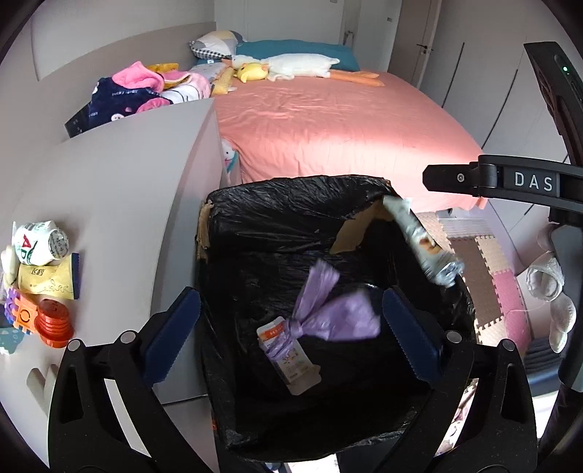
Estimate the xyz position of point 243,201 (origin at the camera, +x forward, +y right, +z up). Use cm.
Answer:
(35.3, -7.9, 4.9)

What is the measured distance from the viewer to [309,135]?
83.0 cm

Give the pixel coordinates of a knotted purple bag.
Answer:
(335, 317)

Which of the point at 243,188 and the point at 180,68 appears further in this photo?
the point at 180,68

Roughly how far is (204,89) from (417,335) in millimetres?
1115

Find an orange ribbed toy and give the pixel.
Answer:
(54, 322)

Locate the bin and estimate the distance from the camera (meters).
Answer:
(277,218), 0.394 meters

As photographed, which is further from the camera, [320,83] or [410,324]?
[320,83]

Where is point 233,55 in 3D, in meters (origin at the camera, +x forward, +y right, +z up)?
(1.317, -0.467, 1.376)

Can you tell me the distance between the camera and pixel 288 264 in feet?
1.557

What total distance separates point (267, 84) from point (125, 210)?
1316 mm

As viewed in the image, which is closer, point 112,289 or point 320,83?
point 112,289

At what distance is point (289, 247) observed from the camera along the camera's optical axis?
0.463m

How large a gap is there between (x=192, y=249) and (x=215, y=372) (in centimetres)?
15.6

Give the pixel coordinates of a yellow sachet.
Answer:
(47,280)

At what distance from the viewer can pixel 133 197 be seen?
212 millimetres

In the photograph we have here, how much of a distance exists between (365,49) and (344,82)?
2780mm

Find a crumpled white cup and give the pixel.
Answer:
(39, 241)

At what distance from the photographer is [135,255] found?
0.170 metres

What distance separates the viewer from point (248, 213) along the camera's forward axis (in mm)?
369

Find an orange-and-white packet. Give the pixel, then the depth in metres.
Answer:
(288, 356), 0.365 metres

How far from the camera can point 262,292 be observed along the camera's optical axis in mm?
426

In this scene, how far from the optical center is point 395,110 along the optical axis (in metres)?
1.062
